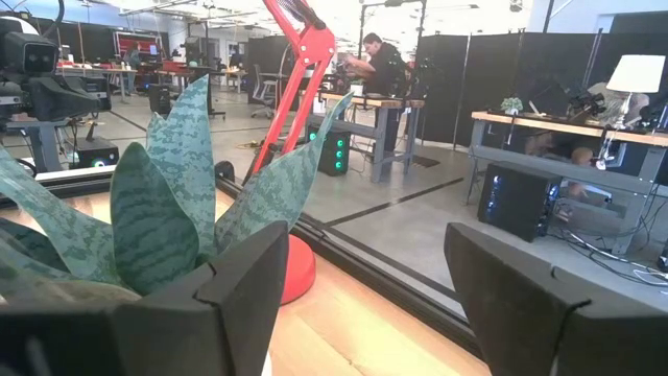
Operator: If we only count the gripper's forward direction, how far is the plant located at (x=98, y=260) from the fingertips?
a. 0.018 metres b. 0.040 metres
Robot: b.
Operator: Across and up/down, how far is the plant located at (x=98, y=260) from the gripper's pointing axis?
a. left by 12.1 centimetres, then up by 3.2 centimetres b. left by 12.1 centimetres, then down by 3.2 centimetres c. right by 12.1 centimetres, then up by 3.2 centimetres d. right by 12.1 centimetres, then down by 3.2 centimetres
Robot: b.
